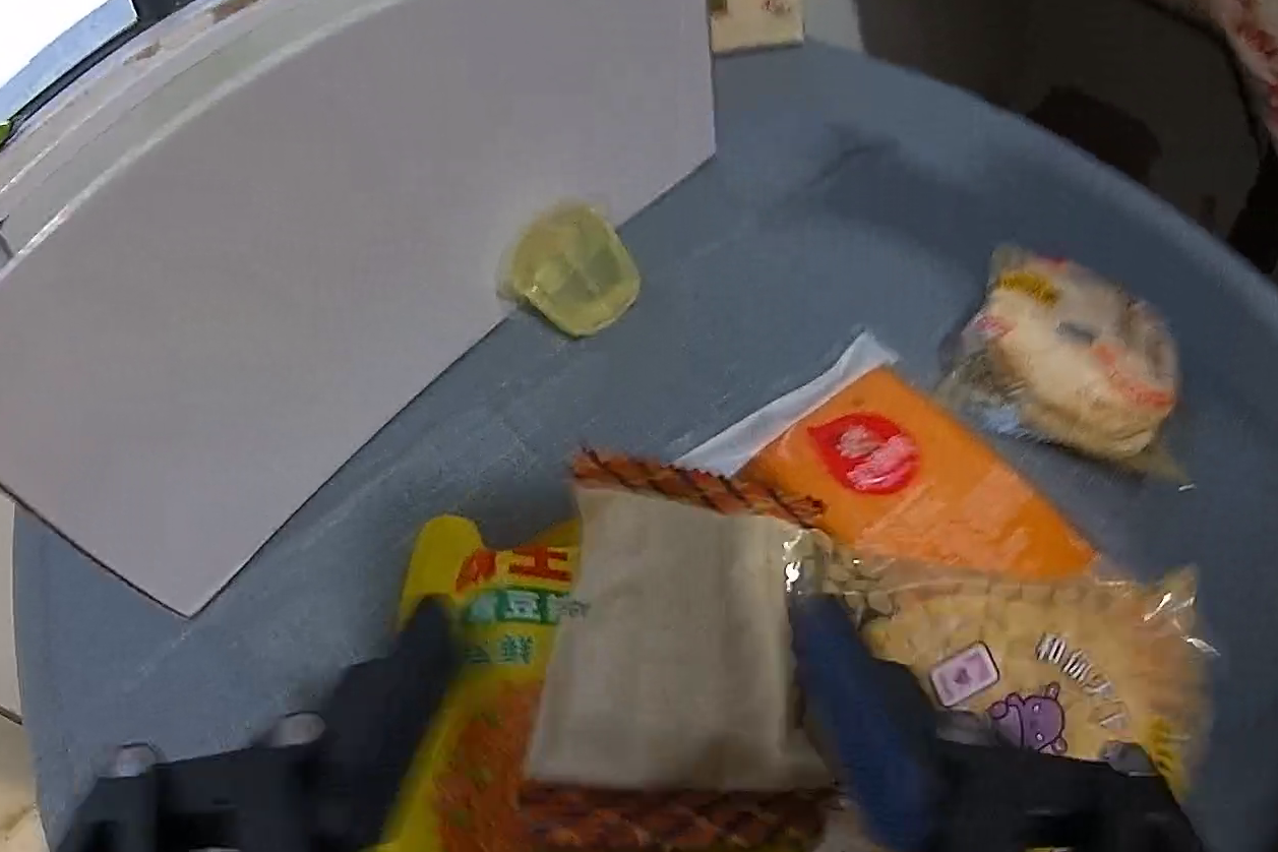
Can you see an orange packet? True or false? -> True
Depth to the purple cartoon, please. I need it in cm. Round it. Leave out the unit. -> 10
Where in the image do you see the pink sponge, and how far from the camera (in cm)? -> Not in view
Point to a grey table, then give the depth in cm. -> (848, 226), 23 cm
